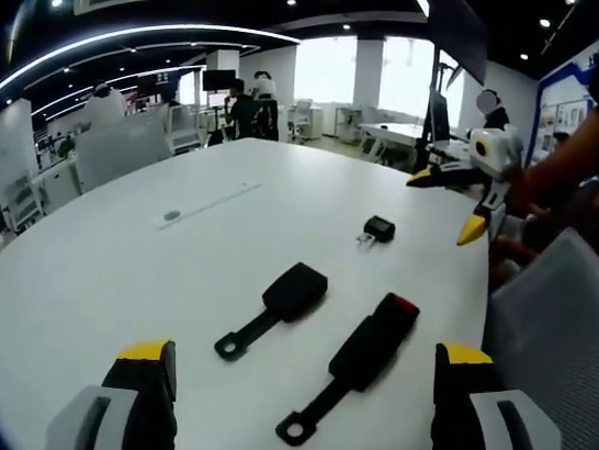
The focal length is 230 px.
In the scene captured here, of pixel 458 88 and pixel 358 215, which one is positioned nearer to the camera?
pixel 358 215

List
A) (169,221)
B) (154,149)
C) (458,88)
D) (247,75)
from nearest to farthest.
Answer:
(169,221)
(154,149)
(458,88)
(247,75)

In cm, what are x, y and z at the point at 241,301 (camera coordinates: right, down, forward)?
(-7.4, 9.8, 28.2)

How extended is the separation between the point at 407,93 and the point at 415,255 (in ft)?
14.823

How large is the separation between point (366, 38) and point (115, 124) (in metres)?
4.966

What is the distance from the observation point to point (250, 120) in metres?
2.775

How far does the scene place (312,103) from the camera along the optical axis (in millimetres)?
4568

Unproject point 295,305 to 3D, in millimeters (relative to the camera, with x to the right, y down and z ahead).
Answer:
(-4, 92, 254)

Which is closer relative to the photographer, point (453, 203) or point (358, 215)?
point (358, 215)

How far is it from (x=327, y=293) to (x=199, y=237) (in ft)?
0.825

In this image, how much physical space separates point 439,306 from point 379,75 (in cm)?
491.0

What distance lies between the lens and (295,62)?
477.5 cm

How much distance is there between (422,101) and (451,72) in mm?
2876

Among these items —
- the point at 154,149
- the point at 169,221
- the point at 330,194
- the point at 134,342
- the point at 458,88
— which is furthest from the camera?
the point at 458,88

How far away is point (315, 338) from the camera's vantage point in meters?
0.239

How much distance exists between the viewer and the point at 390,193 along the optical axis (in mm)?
589

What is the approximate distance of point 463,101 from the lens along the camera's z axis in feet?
9.652

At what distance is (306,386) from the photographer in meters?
0.189

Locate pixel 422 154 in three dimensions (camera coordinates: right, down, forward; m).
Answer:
(0.576, -0.336, 0.945)

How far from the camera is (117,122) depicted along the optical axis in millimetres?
729

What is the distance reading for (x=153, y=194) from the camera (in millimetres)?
566

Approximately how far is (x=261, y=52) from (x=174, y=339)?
7126 mm

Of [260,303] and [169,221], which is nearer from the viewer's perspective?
[260,303]
